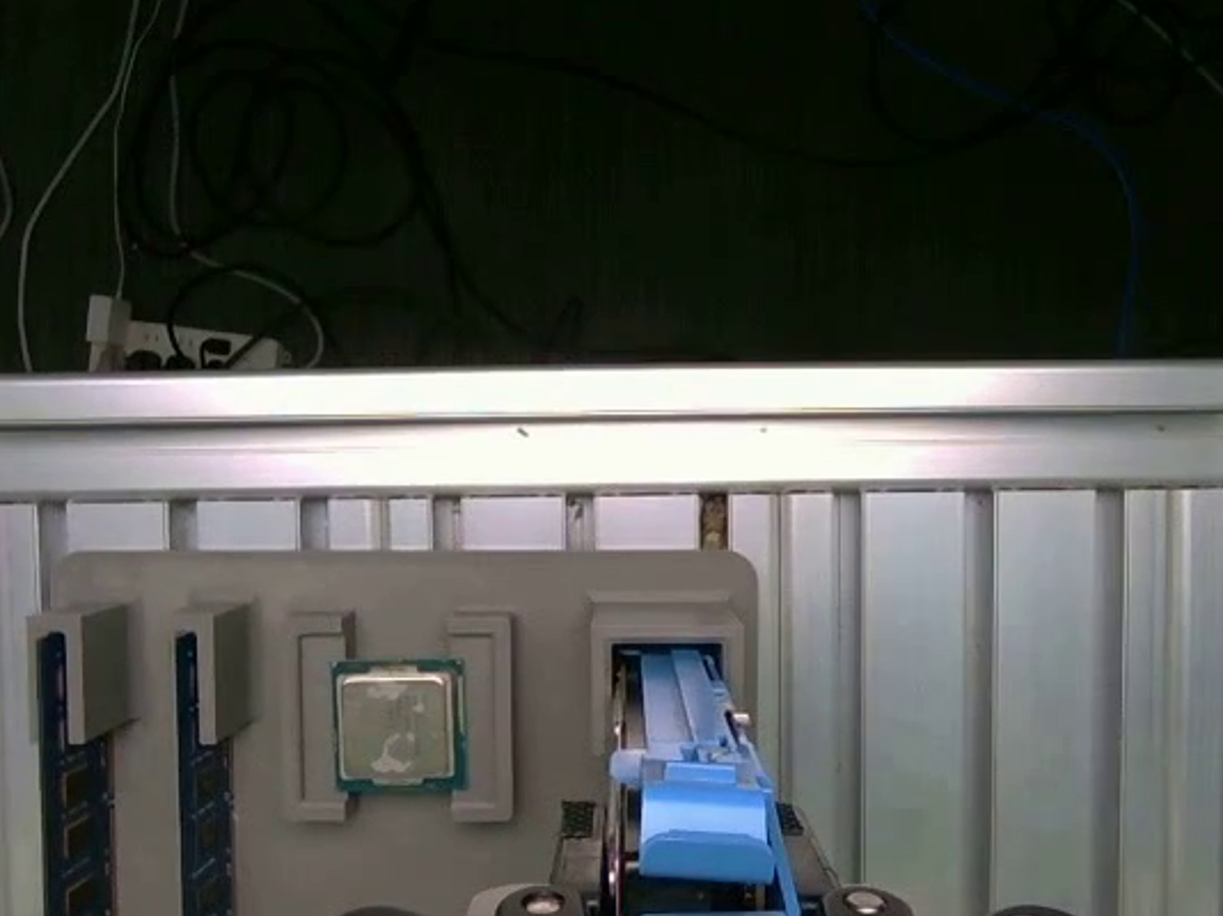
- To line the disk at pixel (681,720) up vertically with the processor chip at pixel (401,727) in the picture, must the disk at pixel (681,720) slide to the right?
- No.
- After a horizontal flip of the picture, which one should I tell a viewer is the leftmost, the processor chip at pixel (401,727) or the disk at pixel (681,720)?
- The disk.
